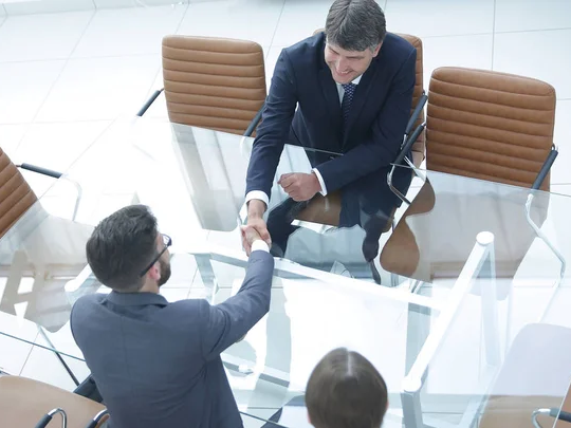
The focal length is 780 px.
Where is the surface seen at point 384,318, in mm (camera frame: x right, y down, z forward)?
(313, 332, 2473)

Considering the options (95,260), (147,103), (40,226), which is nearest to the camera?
(95,260)

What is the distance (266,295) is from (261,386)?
0.91ft

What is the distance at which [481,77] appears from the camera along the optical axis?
3.06m

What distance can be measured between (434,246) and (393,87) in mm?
655

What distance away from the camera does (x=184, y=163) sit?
317 cm

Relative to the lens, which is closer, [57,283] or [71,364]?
[57,283]

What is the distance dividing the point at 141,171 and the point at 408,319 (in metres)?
1.30

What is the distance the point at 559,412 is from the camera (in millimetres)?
2185

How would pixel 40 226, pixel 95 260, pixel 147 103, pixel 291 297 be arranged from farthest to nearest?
1. pixel 147 103
2. pixel 40 226
3. pixel 291 297
4. pixel 95 260

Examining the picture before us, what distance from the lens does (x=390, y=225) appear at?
111 inches

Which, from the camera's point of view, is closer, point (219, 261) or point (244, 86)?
point (219, 261)

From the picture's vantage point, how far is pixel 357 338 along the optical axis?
243 cm

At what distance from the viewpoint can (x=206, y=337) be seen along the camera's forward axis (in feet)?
7.02

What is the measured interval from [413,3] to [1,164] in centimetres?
319

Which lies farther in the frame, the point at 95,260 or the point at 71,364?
the point at 71,364

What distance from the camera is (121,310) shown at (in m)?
2.14

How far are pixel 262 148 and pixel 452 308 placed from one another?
97cm

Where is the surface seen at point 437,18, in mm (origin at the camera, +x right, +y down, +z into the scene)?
(1008, -1300, 5181)

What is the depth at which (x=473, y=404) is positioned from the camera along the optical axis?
2.26 metres

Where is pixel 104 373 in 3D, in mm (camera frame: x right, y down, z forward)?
(-496, 437, 2142)

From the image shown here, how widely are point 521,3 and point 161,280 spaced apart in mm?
3778

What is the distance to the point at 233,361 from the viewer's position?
2.46m
